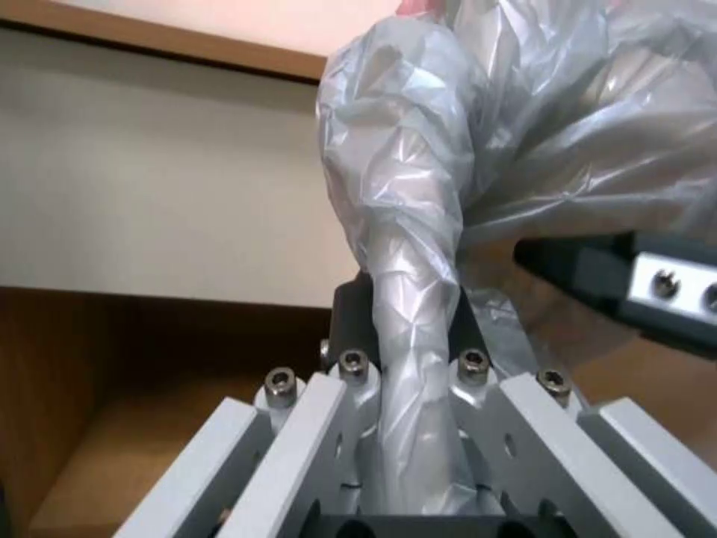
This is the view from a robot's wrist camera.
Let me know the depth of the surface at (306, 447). around 7.4 centimeters
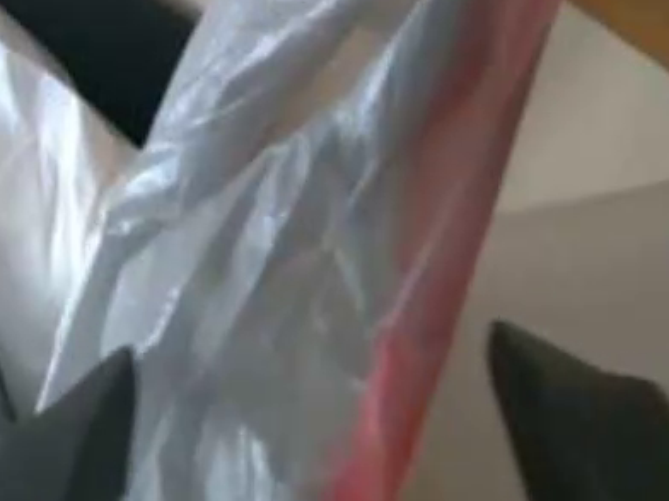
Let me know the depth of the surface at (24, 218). around 73.3 centimeters
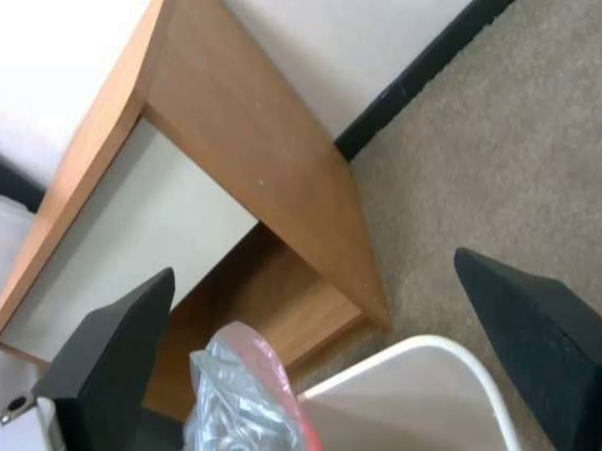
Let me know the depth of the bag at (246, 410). around 24.8 centimeters
